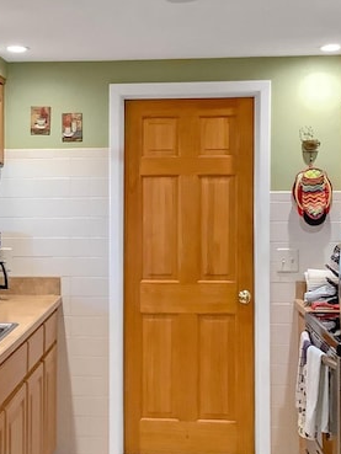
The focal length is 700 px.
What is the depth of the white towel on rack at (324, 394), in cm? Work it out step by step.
Edge pixels: (326, 364), (323, 433)
True size ≈ 27.9 cm
Apparent size = √((326 − 323)² + (433 − 364)²) = 69 px
Depth = focal length × true size ÷ apparent size = 700 × 27.9 ÷ 69 = 283.0 cm
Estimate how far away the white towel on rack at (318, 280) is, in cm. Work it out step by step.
Edge pixels: (304, 279), (338, 279)
True size ≈ 17.2 cm
Apparent size = 338 − 304 = 34 px
Depth = focal length × true size ÷ apparent size = 700 × 17.2 ÷ 34 = 354.1 cm
